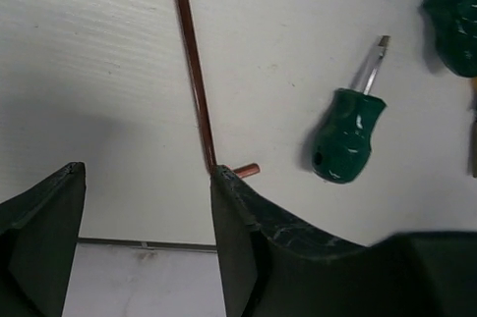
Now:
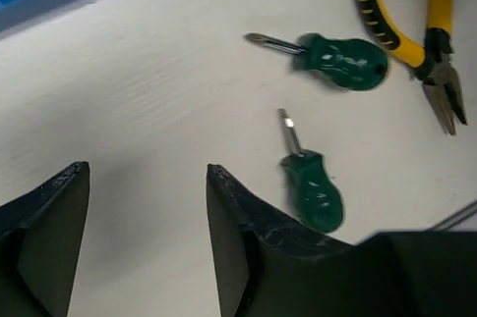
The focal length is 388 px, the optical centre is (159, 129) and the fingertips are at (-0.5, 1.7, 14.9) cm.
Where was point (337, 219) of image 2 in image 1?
[356, 170]
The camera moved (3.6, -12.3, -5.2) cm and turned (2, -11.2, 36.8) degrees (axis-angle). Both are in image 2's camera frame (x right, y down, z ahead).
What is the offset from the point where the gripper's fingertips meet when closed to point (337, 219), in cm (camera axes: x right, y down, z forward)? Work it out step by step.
Same point in image 1: (356, 170)
Lens distortion: small
Without the rotation = (356, 170) rotated by (-2, 11.2, -36.8) degrees = (445, 21)
Disparity in y = 21 - 219 = -198 px
Pixels from centre = 21 - 129 = -108 px
Depth = (focal length * move down - pixels from centre * move ahead) / disparity = (388 * (-12.3) - (-108) * (-5.2)) / (-198) = (-4772.4 - 561.6) / (-198) = -5334 / (-198) = 26.9 cm
Right of the camera ~ 12.5 cm
Down from the camera ~ 6.3 cm
From the fingertips = (right, down, depth) - fingertips = (12.5, 6.3, 26.9) - (-0.5, 1.7, 14.9) = (13.0, 4.6, 12.0) cm
Would closing now pinch that exact spot? no
